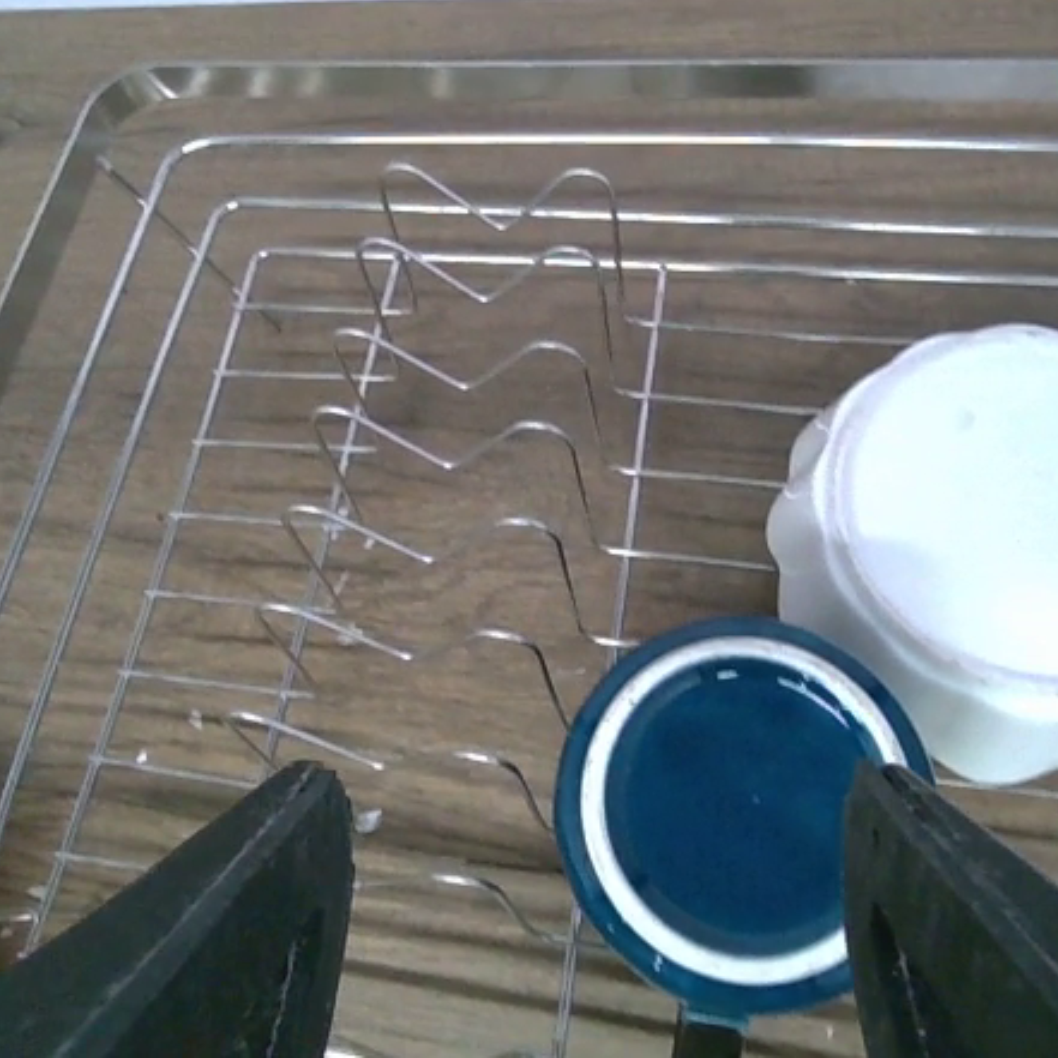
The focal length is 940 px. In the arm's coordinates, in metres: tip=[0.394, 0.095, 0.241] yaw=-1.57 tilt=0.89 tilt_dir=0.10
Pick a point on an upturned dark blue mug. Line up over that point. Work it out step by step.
Upturned dark blue mug: pixel (742, 814)
Where the gripper would land: (660, 875)
Error right in the image ≈ 0.018 m
Error up in the image ≈ 0.012 m
Image right, in the arm's axes = (cos(yaw), sin(yaw)) = (cos(-1.57), sin(-1.57)) = (0.001, -1.000)
Image up, in the arm's axes = (-sin(yaw), cos(yaw)) = (1.000, 0.001)
Move = error right × image right + error up × image up = 0.018 × (0.001, -1.000) + 0.012 × (1.000, 0.001) = (0.012, -0.018) m
Goal = tip + move = (0.394, 0.095) + (0.012, -0.018) = (0.406, 0.077) m
Length of the move = √(0.012² + (-0.018)²) = 0.022 m
Already lined up (within 0.02 m)? 0.022 ≥ 0.02, so no
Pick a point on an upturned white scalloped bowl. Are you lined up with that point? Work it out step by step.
Upturned white scalloped bowl: pixel (1030, 540)
Where the gripper would land: (660, 875)
Error right in the image ≈ 0.103 m
Error up in the image ≈ 0.087 m
Image right, in the arm's axes = (cos(yaw), sin(yaw)) = (cos(-1.57), sin(-1.57)) = (0.001, -1.000)
Image up, in the arm's axes = (-sin(yaw), cos(yaw)) = (1.000, 0.001)
Move = error right × image right + error up × image up = 0.103 × (0.001, -1.000) + 0.087 × (1.000, 0.001) = (0.087, -0.103) m
Goal = tip + move = (0.394, 0.095) + (0.087, -0.103) = (0.481, -0.008) m
Length of the move = √(0.087² + (-0.103)²) = 0.135 m
Lined up (within 0.02 m)? 0.135 ≥ 0.02, so no
